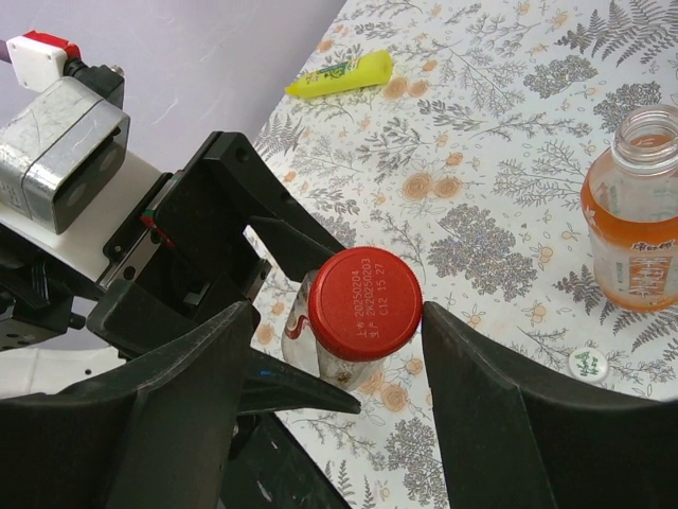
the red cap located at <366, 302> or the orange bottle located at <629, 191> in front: red cap
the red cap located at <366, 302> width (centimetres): 3.8
